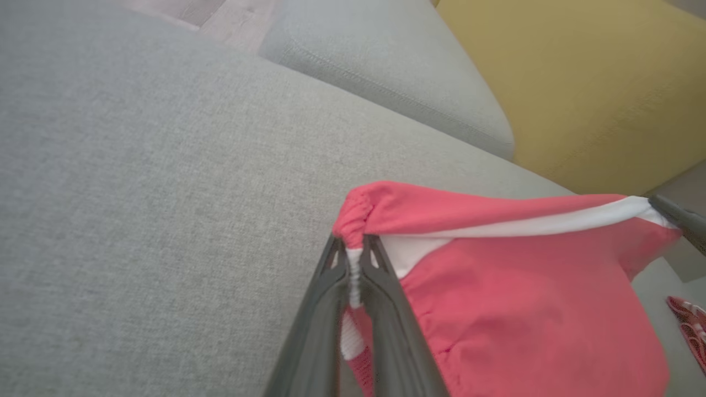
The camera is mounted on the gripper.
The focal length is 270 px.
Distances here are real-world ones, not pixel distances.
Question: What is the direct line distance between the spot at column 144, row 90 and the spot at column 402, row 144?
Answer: 22 cm

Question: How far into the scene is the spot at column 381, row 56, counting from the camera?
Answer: 48 cm

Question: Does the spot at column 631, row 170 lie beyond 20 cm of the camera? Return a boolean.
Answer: true

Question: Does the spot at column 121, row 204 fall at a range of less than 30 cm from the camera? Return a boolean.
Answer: true

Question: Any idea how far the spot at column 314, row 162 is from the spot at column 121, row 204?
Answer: 12 cm

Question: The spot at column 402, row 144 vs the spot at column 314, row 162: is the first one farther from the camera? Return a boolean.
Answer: true

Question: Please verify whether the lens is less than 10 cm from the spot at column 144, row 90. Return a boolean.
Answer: false

